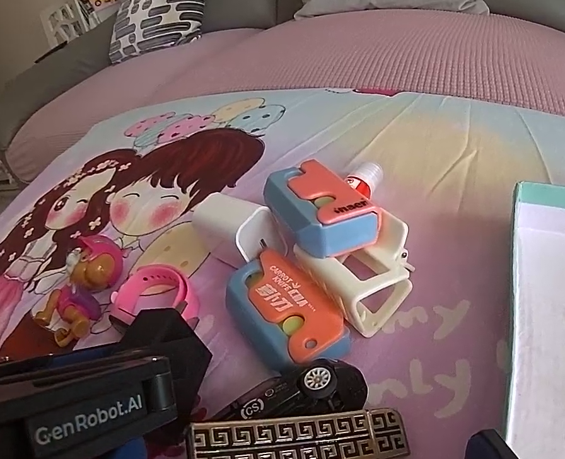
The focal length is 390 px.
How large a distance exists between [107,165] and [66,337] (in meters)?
0.229

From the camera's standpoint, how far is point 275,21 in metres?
1.005

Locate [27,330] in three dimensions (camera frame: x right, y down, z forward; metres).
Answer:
(-0.196, 0.065, 0.242)

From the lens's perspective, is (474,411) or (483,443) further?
(474,411)

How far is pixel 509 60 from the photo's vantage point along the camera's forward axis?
16.05 inches

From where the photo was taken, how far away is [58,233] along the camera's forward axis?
33.1 centimetres

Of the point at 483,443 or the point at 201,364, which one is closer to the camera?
the point at 483,443

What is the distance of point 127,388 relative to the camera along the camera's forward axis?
8.5 cm

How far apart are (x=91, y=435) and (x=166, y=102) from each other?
54.3 centimetres

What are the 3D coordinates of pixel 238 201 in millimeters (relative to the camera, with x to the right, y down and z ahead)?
(-24, -16, 213)

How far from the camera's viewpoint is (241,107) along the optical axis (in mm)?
412

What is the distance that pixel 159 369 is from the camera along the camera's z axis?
0.310 feet

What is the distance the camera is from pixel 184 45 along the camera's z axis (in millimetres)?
959

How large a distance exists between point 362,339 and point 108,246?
0.591 feet

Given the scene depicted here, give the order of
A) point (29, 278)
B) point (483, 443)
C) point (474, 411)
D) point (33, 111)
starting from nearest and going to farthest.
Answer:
point (483, 443) → point (474, 411) → point (29, 278) → point (33, 111)

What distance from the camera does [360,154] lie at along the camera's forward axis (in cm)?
28.1

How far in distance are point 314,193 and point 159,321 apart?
95mm

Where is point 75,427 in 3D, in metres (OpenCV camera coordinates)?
(-0.047, 0.040, 0.068)

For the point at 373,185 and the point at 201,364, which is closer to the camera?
the point at 201,364

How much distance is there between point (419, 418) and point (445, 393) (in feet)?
0.051

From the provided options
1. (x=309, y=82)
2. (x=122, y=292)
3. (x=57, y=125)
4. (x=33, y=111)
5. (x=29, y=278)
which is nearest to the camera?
(x=122, y=292)

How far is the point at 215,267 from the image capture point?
23.6 centimetres

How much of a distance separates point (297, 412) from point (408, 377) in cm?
5.5
